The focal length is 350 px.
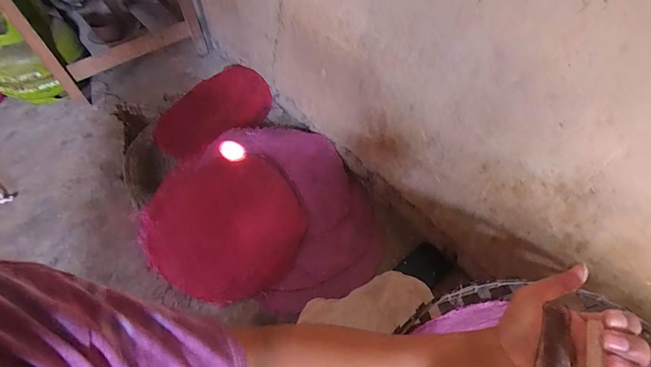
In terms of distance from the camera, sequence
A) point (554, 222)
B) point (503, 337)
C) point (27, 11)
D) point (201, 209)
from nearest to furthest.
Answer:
point (503, 337), point (554, 222), point (201, 209), point (27, 11)

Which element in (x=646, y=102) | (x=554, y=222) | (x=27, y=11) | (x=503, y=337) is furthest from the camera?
(x=27, y=11)

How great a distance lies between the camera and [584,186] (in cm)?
44.0

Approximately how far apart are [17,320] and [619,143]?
0.533 metres

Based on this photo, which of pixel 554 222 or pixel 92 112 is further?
pixel 92 112

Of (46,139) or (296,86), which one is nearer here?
(296,86)

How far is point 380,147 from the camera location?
2.467 feet

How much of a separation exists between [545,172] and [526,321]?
262mm

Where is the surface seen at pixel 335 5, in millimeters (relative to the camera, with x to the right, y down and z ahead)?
(19, -328, 641)

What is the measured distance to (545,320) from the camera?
0.962ft

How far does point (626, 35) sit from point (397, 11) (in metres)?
0.298

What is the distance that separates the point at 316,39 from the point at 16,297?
68.3 centimetres

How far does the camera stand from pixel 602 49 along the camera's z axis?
0.349m

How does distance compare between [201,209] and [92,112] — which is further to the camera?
[92,112]

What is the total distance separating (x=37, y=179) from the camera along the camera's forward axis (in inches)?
37.02

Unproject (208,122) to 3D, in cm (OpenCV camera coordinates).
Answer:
(-41.2, -21.3, 121.8)

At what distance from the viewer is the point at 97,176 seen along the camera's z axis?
0.946 m

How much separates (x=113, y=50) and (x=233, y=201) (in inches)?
28.86

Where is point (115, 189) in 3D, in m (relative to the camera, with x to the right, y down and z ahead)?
(-0.562, 0.017, 0.927)

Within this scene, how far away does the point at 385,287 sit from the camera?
56.5 centimetres

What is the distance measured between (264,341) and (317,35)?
0.611 m

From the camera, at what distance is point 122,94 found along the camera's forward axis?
1.209 meters

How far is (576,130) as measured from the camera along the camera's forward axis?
1.355ft
